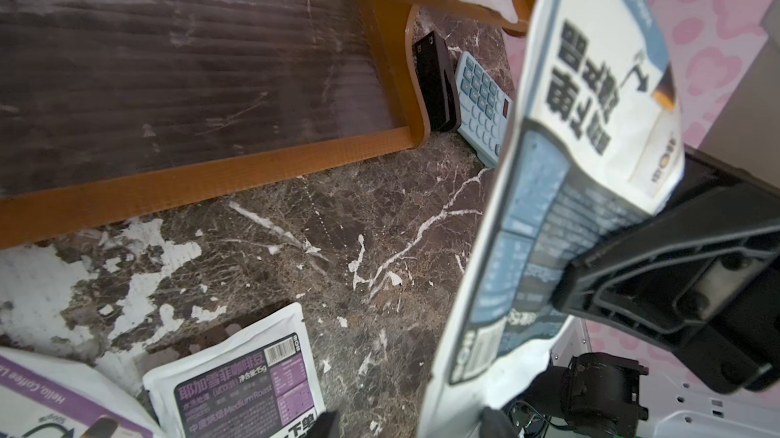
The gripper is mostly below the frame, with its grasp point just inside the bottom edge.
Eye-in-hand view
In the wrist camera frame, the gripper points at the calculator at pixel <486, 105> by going up.
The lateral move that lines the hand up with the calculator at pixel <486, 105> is 4.1 inches right.
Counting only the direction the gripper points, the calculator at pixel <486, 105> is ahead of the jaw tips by 16.8 inches.
